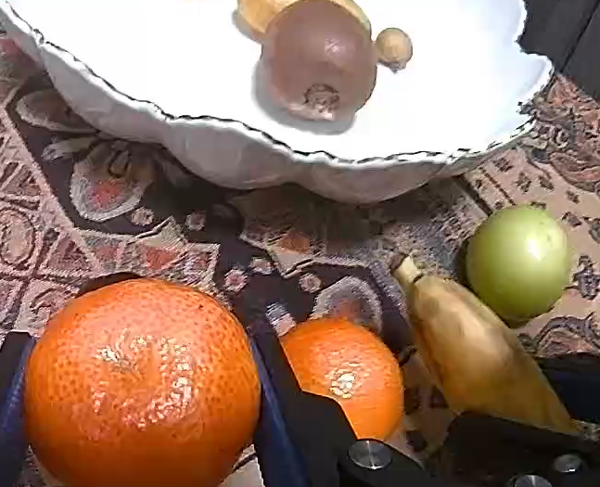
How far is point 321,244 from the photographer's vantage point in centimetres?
24.1

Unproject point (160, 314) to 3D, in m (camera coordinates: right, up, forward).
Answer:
(-0.024, -0.013, 0.098)

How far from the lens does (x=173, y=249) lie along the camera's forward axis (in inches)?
8.61

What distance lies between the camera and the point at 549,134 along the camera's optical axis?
0.331 meters

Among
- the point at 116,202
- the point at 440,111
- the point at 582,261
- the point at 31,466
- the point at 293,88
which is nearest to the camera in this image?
the point at 31,466

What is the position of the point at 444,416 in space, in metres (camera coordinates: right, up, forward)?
(0.058, -0.065, 0.209)

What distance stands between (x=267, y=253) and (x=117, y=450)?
0.149 meters

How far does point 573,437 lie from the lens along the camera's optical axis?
134mm

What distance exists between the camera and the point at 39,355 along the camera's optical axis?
92 mm

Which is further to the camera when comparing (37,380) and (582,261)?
(582,261)

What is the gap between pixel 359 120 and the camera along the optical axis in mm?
285

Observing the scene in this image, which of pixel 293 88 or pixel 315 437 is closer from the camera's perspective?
pixel 315 437

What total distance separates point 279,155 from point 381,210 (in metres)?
0.096

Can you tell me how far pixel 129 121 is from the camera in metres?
0.188

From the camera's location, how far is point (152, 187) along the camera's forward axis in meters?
0.232

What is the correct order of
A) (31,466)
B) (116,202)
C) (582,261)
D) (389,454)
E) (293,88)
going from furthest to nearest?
1. (582,261)
2. (293,88)
3. (116,202)
4. (31,466)
5. (389,454)

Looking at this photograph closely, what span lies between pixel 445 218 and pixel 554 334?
0.252 feet

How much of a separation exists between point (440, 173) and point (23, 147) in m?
0.174

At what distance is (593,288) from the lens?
0.266 metres

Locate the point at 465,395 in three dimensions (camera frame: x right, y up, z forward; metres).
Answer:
(0.053, -0.046, 0.168)

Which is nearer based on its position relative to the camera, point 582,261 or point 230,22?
point 582,261

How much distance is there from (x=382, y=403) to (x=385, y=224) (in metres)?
0.109
